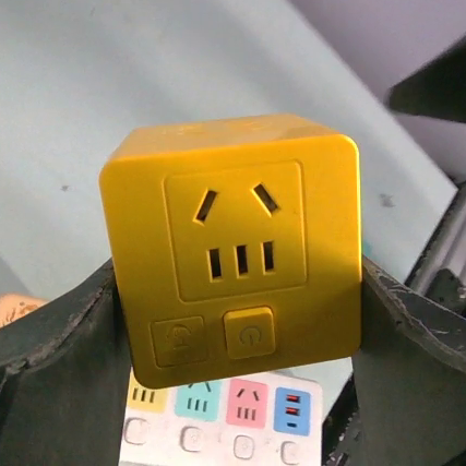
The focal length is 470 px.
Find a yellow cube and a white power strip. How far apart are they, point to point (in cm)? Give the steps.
Yellow cube: at (230, 192), depth ≈ 10.7 cm
White power strip: at (243, 419), depth ≈ 36.1 cm
Difference in the image plane ≈ 16.9 cm
Depth difference = 36.1 - 10.7 = 25.4 cm
Distance = √(difference in the image plane² + depth difference²) = √(16.9² + 25.4²) = 30.5 cm
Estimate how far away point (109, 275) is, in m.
0.117
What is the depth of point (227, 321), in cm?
11.2
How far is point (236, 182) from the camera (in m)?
0.106
